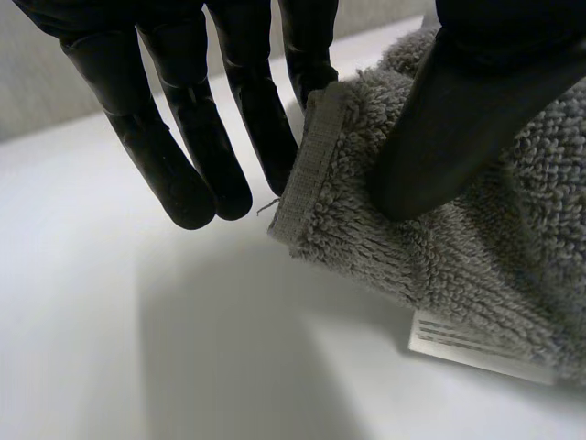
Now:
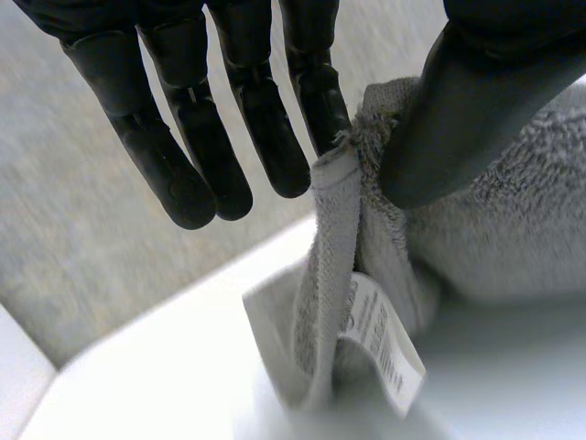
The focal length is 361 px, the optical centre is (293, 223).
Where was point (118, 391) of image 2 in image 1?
out of view
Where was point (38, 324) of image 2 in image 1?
out of view
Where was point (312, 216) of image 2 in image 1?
hidden
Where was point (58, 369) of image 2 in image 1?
out of view
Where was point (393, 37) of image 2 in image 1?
out of view
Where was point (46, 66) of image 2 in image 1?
out of view
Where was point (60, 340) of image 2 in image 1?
out of view
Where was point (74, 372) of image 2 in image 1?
out of view
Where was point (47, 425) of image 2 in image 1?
out of view
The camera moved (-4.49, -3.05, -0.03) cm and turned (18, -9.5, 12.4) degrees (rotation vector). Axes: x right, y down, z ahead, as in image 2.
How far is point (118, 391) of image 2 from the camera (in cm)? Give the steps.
In image 1: out of view, so can't triangulate
Estimated depth ≈ 39.4 cm
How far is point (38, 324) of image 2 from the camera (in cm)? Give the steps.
In image 1: out of view, so can't triangulate
Estimated depth ≈ 54.5 cm
